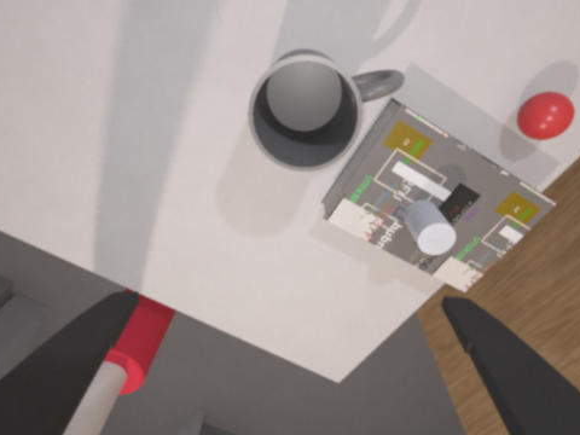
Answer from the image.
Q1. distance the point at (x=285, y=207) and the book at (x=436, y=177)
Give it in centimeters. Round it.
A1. approx 15 centimeters

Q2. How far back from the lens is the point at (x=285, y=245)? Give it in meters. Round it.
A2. It's 0.38 meters away.

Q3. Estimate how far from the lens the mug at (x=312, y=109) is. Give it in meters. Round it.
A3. Close to 0.31 meters.

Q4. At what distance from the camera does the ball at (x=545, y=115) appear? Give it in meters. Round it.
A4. 0.27 meters.

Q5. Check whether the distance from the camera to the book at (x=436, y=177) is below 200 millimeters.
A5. No

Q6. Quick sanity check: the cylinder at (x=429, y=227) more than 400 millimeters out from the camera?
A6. No

